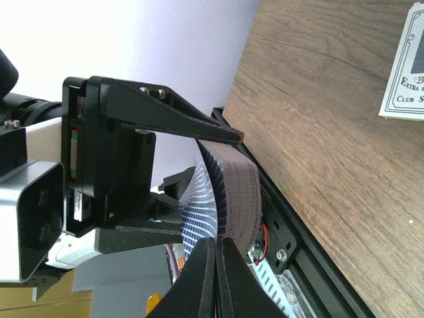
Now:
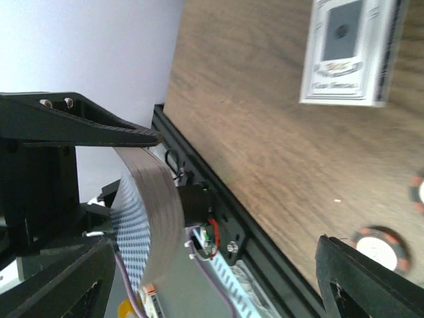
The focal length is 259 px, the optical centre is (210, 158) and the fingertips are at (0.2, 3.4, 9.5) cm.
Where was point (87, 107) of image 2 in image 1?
[175, 100]
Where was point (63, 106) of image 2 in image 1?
[157, 96]
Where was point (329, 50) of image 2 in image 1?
[420, 63]
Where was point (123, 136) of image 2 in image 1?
[208, 130]
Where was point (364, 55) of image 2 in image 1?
out of view
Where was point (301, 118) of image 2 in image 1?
[376, 131]
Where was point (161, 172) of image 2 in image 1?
[248, 168]
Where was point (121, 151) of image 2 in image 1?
[205, 144]
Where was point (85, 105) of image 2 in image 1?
[174, 98]
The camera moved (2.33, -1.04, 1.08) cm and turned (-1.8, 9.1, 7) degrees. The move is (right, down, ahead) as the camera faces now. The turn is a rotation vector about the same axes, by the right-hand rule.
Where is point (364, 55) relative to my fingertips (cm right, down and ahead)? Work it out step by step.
Same point in image 1: out of view, so can't triangulate
Estimated depth ≈ 18.5 cm
Right of the camera = (x - centre x) × depth / focal length = (364 - 210) × 18.5 / 259 = 11.0 cm
Down from the camera = (y - centre y) × depth / focal length = (55 - 158) × 18.5 / 259 = -7.4 cm
From the fingertips = (right, down, depth) - fingertips = (11.0, -7.4, 18.5) - (0.2, 3.4, 9.5) = (10.8, -10.8, 9.0) cm
Between the fingers? no
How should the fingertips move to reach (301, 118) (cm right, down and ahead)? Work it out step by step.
Same point in image 1: (376, 131)
Lens distortion: small, but the point shifts too little to triangulate reliably
Estimated depth ≈ 25.9 cm
Right of the camera = (x - centre x) × depth / focal length = (301 - 210) × 25.9 / 259 = 9.1 cm
Down from the camera = (y - centre y) × depth / focal length = (118 - 158) × 25.9 / 259 = -4.0 cm
From the fingertips = (right, down, depth) - fingertips = (9.1, -4.0, 25.9) - (0.2, 3.4, 9.5) = (8.9, -7.4, 16.4) cm
Between the fingers? no
